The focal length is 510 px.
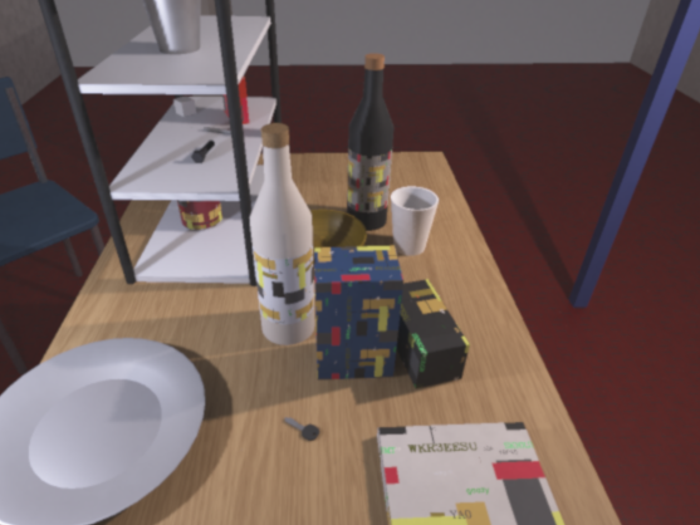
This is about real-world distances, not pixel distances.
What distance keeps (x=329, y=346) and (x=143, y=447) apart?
0.239 meters

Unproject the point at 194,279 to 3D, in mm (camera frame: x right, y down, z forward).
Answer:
(-249, 27, 800)

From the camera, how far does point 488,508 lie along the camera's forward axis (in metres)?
0.514

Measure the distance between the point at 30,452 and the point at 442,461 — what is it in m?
0.457

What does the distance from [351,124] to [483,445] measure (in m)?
0.527

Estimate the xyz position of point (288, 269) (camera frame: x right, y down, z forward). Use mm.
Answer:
(-76, 8, 622)

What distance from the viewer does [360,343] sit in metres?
0.619

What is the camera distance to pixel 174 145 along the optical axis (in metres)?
0.830

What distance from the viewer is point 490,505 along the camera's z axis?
1.694ft

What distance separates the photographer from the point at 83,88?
61.2 cm

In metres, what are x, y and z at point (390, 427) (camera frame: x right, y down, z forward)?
(0.046, 0.189, 0.584)

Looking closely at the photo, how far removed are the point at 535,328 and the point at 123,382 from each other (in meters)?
1.679

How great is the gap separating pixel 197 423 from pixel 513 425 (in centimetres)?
36.0

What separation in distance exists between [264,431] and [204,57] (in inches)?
20.31

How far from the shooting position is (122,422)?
1.942ft

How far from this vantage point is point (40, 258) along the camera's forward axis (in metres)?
2.256

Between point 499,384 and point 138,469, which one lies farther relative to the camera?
point 499,384

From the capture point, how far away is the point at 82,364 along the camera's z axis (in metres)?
0.646

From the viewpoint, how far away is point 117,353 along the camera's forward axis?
660 millimetres
